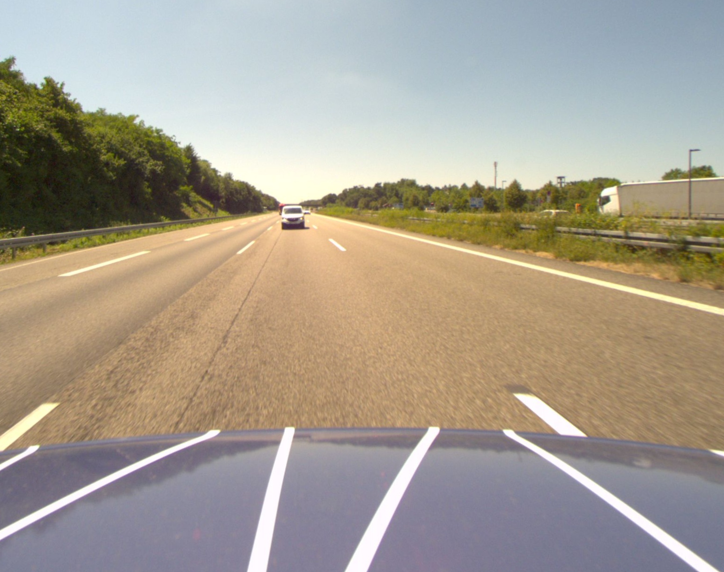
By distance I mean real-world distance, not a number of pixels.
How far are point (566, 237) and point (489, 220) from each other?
524cm

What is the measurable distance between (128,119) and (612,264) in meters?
50.2

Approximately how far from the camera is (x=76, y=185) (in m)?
24.6

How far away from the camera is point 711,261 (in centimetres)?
962

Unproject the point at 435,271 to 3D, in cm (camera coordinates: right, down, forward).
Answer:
(170, -40, 1109)

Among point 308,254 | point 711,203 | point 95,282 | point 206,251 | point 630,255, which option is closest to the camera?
point 95,282

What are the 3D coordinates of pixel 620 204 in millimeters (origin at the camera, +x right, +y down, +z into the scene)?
(23861, -8031, 44426)

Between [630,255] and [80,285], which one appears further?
[630,255]

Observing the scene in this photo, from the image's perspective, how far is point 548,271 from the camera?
10916 mm

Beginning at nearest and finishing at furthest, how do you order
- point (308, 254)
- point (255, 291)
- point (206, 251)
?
point (255, 291)
point (308, 254)
point (206, 251)

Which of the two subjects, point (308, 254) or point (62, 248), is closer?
point (308, 254)

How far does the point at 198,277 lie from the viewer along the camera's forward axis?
10430mm

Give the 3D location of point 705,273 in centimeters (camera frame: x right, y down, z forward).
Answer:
(557, -30, 824)

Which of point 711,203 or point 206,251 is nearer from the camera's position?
point 206,251

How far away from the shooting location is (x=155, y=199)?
44226 mm

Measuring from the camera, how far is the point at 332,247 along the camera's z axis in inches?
692

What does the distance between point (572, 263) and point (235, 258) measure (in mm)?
9752

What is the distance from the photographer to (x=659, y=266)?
10.1 meters

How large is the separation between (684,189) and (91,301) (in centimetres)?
4326

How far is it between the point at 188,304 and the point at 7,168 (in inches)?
809

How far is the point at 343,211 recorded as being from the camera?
6749 cm

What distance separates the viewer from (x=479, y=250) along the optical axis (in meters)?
15.7

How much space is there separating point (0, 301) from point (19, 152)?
15736mm
